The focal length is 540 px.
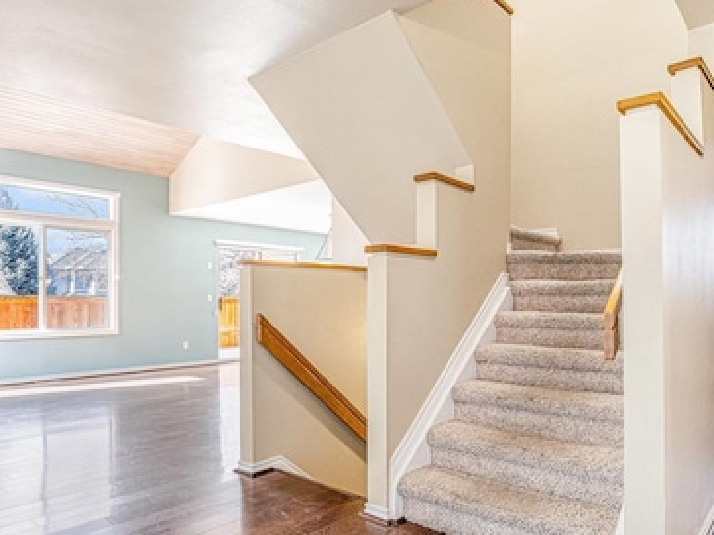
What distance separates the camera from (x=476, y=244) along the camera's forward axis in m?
3.19

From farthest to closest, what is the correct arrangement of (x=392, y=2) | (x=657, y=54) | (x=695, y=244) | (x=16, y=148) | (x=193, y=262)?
(x=193, y=262) > (x=16, y=148) > (x=657, y=54) > (x=392, y=2) > (x=695, y=244)

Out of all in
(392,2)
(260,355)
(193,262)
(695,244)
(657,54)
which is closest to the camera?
(695,244)

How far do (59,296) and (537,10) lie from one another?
22.5 ft

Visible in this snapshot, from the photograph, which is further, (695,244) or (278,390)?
(278,390)

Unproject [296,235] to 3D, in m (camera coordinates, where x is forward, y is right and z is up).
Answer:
(10.43, -1.16, 0.58)

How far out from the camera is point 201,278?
356 inches

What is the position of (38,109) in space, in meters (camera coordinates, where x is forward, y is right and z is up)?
(6.46, -3.66, 1.79)

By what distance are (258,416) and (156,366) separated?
18.5 ft

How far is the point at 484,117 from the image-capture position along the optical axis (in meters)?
3.40

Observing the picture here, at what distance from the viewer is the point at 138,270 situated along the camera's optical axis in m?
8.30

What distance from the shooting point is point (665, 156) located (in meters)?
1.87

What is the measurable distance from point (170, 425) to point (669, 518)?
389 centimetres

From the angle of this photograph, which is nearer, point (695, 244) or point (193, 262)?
point (695, 244)

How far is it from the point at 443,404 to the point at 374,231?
1.57 m

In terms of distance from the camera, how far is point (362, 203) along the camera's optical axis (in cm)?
396

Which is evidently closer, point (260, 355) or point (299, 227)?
point (260, 355)

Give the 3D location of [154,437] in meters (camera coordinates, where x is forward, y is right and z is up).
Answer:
(4.14, -1.59, -1.35)

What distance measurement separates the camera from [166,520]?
99.5 inches

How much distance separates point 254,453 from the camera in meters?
3.24

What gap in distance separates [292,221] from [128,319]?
10.1ft

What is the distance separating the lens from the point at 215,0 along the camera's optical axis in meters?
2.88

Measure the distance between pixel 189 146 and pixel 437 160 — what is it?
5.75 m
